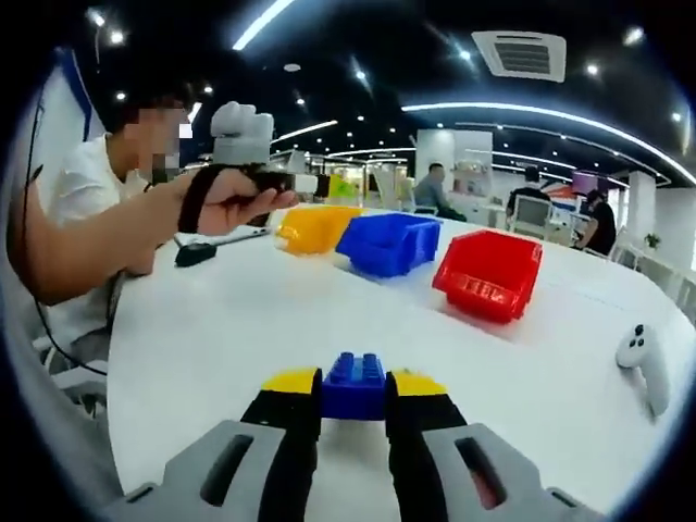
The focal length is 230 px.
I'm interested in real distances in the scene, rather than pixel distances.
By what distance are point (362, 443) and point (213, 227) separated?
0.227 m

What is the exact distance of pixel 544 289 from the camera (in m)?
0.293

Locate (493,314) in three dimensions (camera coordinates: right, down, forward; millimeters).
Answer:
(156, 58, 218)

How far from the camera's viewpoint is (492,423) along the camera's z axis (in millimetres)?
104

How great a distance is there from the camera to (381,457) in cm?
9.4

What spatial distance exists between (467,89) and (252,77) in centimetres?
321.6

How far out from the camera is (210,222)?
195 mm

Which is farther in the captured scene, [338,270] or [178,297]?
[338,270]

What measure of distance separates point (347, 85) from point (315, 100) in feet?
2.578

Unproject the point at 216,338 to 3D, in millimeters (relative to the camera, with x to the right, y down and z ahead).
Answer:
(-133, 74, 186)

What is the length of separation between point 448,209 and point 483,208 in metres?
0.512

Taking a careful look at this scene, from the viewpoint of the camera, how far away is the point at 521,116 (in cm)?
276.1

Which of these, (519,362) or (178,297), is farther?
(178,297)

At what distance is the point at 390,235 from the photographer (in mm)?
457

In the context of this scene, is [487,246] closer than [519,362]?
No

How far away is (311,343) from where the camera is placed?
0.196 metres

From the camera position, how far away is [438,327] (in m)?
0.219

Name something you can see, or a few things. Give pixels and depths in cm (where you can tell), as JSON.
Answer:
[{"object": "white tabletop", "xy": [216, 327], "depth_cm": 20.2}, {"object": "yellow bin", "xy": [312, 226], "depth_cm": 43.3}, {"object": "blue toy block", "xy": [355, 385], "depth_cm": 9.3}, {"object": "blue bin", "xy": [389, 240]}, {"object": "red bin", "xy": [487, 275]}]
